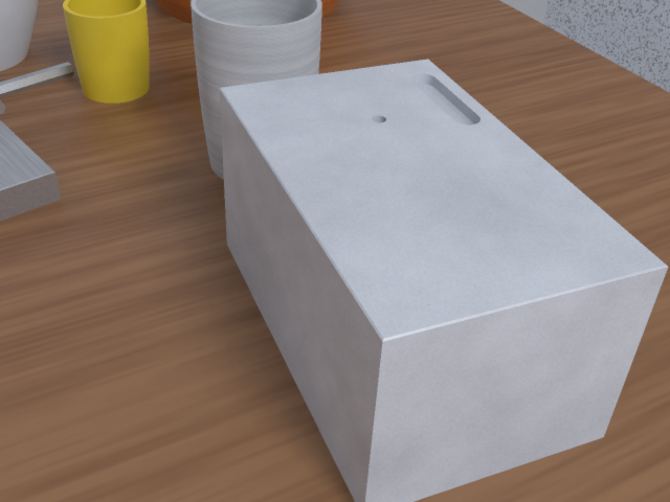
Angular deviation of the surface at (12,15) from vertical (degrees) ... 17
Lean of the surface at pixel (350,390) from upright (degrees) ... 0
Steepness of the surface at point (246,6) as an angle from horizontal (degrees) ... 89
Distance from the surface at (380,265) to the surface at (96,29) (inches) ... 10
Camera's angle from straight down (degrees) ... 53
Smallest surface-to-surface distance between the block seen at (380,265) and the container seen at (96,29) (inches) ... 6
